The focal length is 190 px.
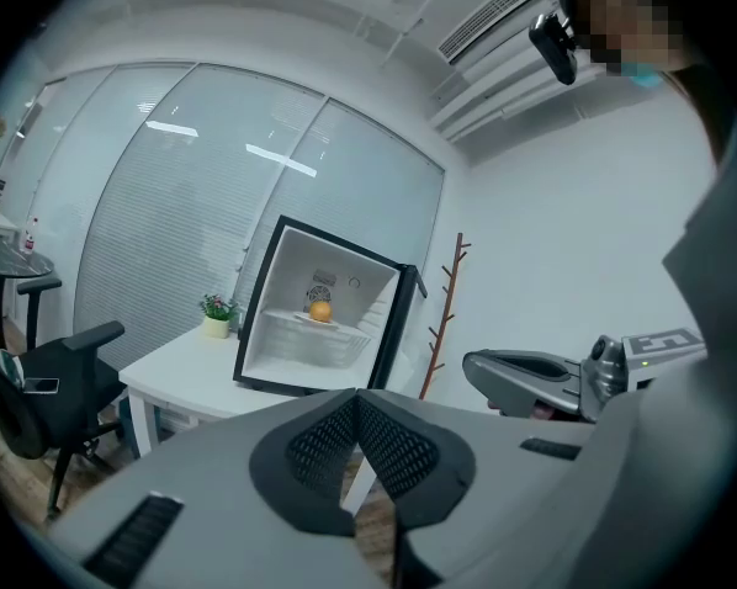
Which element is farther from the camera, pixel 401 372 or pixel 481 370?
pixel 401 372

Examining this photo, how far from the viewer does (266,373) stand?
0.439m

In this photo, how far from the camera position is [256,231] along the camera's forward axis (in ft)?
2.661

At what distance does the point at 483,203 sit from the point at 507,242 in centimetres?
42.2

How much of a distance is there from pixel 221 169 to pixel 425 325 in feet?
4.907

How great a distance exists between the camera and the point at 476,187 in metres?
1.300

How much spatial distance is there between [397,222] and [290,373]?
3.428 ft

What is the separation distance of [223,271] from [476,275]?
1.457 metres

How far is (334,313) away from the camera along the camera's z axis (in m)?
0.704

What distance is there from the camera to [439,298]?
4.180 feet

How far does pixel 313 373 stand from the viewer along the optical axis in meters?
0.550

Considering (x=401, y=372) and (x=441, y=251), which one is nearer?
(x=401, y=372)

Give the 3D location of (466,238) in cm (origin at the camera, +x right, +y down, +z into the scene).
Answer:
(73.6, -41.9, 127.6)

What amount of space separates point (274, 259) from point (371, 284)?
1.369ft

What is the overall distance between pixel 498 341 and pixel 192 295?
5.210 ft

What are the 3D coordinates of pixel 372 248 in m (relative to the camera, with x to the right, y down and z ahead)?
(0.026, -0.276, 1.087)

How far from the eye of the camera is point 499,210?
107.6 cm

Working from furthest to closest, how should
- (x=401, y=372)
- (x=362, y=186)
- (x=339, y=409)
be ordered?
(x=362, y=186) → (x=401, y=372) → (x=339, y=409)

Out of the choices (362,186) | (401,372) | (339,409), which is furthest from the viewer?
(362,186)

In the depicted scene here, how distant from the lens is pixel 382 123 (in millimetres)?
1054

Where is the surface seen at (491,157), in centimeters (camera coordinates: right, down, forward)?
(106.0, -117.3, 121.2)

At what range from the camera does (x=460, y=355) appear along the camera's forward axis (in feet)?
3.453

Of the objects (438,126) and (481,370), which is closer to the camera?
(481,370)
